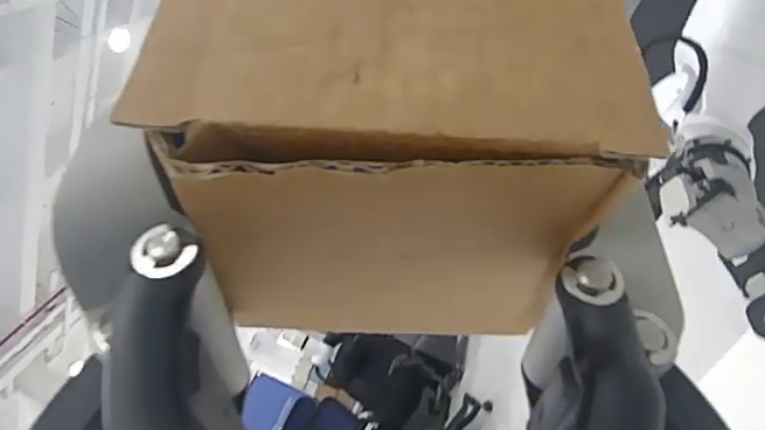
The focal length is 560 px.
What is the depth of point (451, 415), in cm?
416.8
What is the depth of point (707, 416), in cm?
8.2
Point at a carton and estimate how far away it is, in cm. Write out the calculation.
Pixel: (389, 60)
Edge pixels: (125, 85), (653, 99)
Size in the image = sqrt((653 - 125)^2 + (99 - 85)^2) = 528 px
True size: about 8.0 cm
Depth = focal length * true size / size in the image = 560 * 8.0 / 528 = 8.5 cm
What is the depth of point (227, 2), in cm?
9.2
